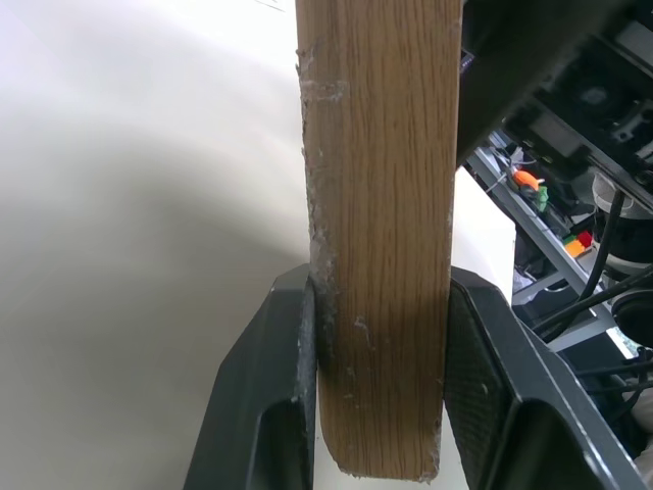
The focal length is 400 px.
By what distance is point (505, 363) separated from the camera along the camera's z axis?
59 millimetres

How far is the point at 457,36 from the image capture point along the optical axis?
0.220 feet

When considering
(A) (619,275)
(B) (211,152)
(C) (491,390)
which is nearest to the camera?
(C) (491,390)

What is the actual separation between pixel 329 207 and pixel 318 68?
24 mm

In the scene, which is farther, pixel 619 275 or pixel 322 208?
pixel 619 275

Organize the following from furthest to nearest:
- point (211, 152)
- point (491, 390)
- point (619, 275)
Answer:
point (619, 275)
point (211, 152)
point (491, 390)

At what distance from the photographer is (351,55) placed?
6.8cm

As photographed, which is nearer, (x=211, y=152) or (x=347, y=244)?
(x=347, y=244)

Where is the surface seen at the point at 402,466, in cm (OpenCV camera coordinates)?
(1.6, 4.7, 8.5)

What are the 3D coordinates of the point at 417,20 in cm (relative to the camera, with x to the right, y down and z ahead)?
(1.5, -3.8, 6.7)

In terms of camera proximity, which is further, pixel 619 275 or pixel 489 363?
pixel 619 275

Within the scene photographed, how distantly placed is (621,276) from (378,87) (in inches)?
11.95

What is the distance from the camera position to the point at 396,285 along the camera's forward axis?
0.074 meters

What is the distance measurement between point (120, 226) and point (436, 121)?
104mm

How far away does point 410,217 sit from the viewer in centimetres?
7.2

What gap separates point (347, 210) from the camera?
72mm

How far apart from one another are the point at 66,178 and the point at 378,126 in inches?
4.15

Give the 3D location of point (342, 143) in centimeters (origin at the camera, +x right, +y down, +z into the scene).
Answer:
(0.3, -1.8, 7.1)

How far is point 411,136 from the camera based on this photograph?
7.0 cm

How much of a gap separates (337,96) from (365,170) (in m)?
0.014

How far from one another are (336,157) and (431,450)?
0.208 ft

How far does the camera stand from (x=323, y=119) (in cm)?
7.1

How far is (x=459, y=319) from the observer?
0.072 meters
